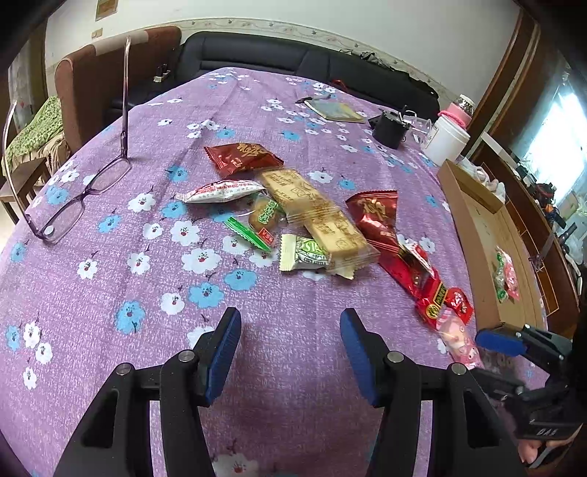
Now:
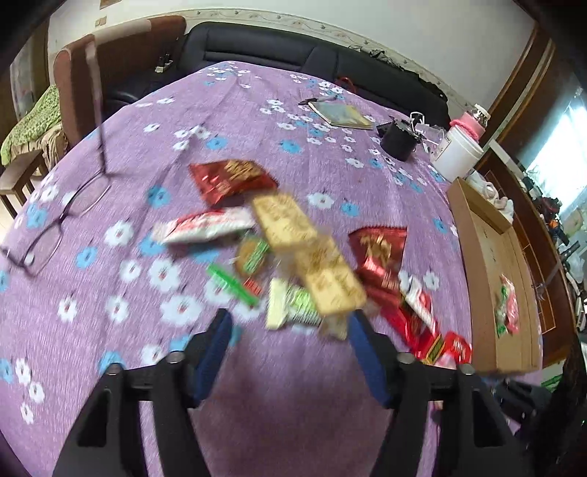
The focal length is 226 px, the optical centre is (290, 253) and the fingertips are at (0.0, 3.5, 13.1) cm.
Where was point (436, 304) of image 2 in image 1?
[433, 264]
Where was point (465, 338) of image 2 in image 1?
[466, 296]
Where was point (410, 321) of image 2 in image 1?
[410, 271]
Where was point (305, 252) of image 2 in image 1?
[310, 205]
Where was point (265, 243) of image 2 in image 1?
[274, 202]
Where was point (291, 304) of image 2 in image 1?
[301, 250]
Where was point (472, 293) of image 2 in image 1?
[468, 259]
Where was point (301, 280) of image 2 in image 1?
[308, 229]
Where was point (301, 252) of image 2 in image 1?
[307, 206]
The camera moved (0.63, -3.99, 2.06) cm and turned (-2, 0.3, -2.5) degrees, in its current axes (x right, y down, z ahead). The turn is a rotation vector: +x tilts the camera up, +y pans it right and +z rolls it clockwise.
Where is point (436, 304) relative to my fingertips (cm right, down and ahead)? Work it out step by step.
Same point in image 1: (433, 264)
Lens distortion: too large to triangulate
Estimated depth ≈ 19.2 cm
Right of the camera ≈ 14.9 cm
Down from the camera ≈ 5.3 cm
From the fingertips = (right, down, depth) − fingertips = (14.9, 5.3, 19.2) − (0.0, 3.5, 13.1) = (14.9, 1.8, 6.1) cm
Would closing now pinch that exact spot? no
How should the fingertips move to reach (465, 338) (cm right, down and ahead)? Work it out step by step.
Same point in image 1: (466, 296)
Lens distortion: too large to triangulate
Estimated depth ≈ 18.0 cm
Right of the camera ≈ 19.4 cm
Down from the camera ≈ 9.5 cm
From the fingertips = (right, down, depth) − fingertips = (19.4, 9.5, 18.0) − (0.0, 3.5, 13.1) = (19.4, 6.0, 4.9) cm
Would closing now pinch that exact spot? no
